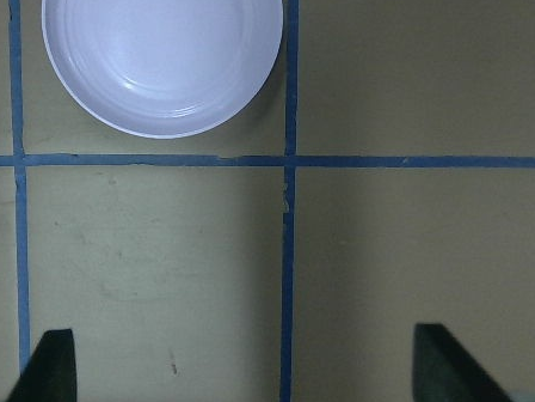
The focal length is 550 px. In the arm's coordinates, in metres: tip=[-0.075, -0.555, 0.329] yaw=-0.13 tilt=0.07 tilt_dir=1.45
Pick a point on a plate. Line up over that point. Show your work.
Plate: at (161, 11)
Where the gripper would land: (215, 185)
Error right in the picture ≈ -0.044 m
Error up in the picture ≈ 0.155 m
Picture right, in the arm's axes = (cos(yaw), sin(yaw)) = (cos(-0.13), sin(-0.13)) = (0.992, -0.130)
Picture up, in the arm's axes = (-sin(yaw), cos(yaw)) = (0.130, 0.992)
Move = error right × picture right + error up × picture up = -0.044 × (0.992, -0.130) + 0.155 × (0.130, 0.992) = (-0.023, 0.159) m
Goal = tip + move = (-0.075, -0.555) + (-0.023, 0.159) = (-0.098, -0.396) m
Distance to move = √((-0.023)² + 0.159²) = 0.161 m
Lined up already (within 0.02 m)? 0.161 ≥ 0.02, so no
